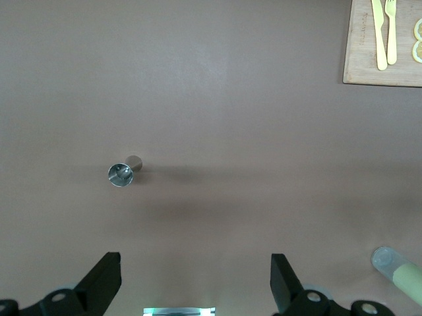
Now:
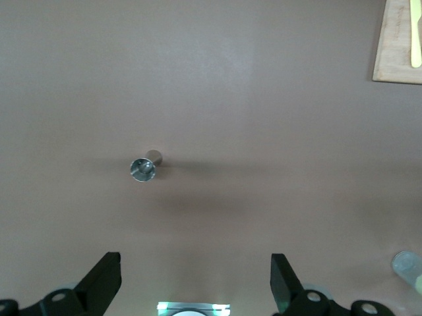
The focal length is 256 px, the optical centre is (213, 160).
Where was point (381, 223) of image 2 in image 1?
[359, 220]
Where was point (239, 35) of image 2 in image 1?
[213, 42]
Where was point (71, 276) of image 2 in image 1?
[53, 286]
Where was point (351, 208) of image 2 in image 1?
[329, 207]
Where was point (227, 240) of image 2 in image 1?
[210, 243]
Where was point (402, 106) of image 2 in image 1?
[372, 106]
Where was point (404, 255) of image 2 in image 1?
[383, 251]
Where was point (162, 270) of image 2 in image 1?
[146, 275]
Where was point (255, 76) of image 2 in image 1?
[230, 80]
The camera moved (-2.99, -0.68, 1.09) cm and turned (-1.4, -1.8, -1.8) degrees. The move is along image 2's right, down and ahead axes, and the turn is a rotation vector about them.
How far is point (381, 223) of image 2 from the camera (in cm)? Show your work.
In image 1: (359, 220)
Lens distortion: small
Without the rotation = (359, 220) rotated by (1.4, 1.8, 1.8) degrees = (367, 219)
Parallax in x = 367 − 381 = -14 px
Pixels from centre = 367 − 213 = 154 px
Depth = (focal length × move right − pixels from centre × move ahead) / parallax = (256 × (-2.99) − 154 × 1.09) / (-14) = (-765.44 − 167.86) / (-14) = -933.3 / (-14) = 66.7 cm
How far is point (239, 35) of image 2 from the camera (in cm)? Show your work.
In image 1: (213, 42)
Lens distortion: small
Without the rotation = (213, 42) rotated by (1.4, 1.8, 1.8) degrees = (225, 34)
Parallax in x = 225 − 239 = -14 px
Pixels from centre = 225 − 213 = 12 px
Depth = (focal length × move right − pixels from centre × move ahead) / parallax = (256 × (-2.99) − 12 × 1.09) / (-14) = (-765.44 − 13.08) / (-14) = -778.52 / (-14) = 55.6 cm
